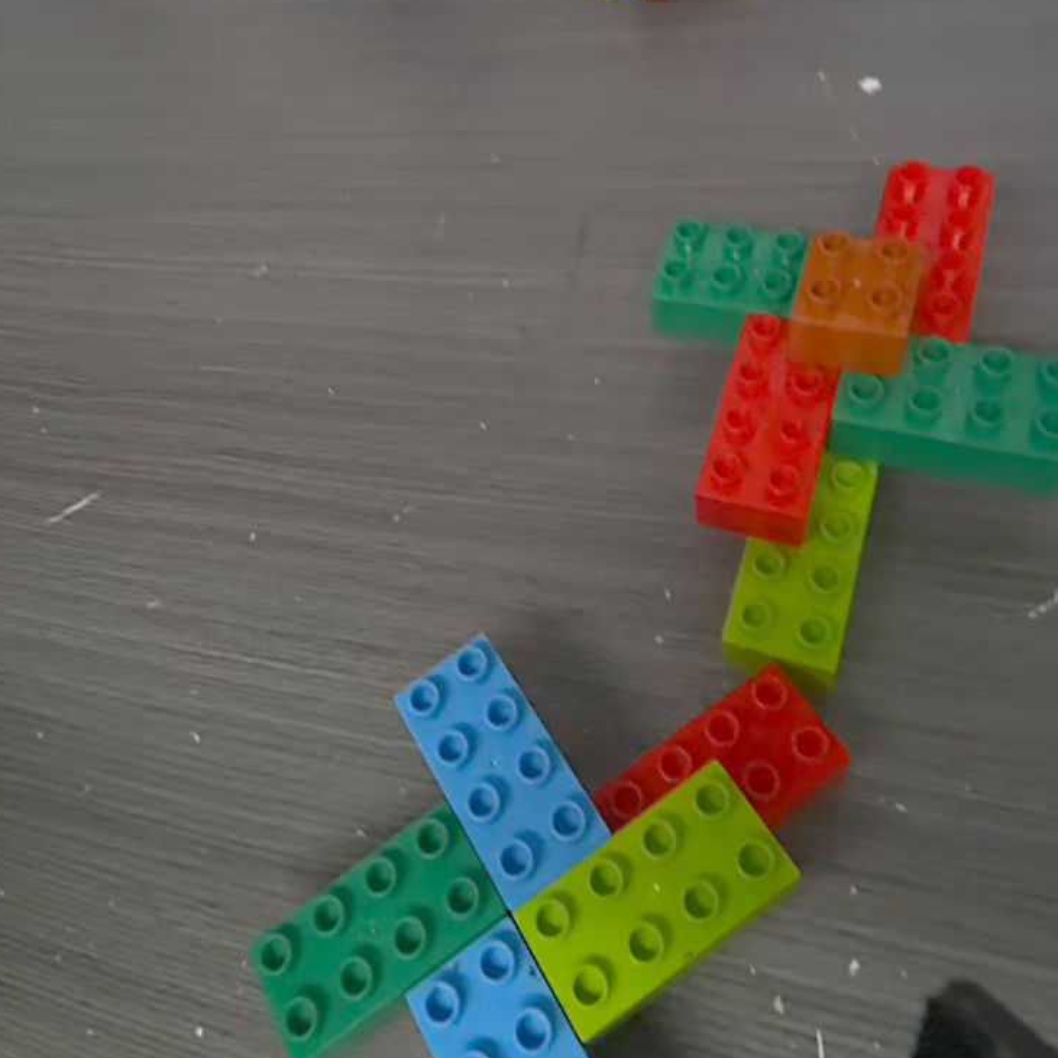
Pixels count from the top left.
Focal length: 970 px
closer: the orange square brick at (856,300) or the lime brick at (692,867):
The lime brick.
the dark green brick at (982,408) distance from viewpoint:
275 millimeters.
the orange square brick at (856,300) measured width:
31 millimeters.
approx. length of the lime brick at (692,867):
62 millimeters.
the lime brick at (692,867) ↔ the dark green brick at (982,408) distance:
145 millimeters.
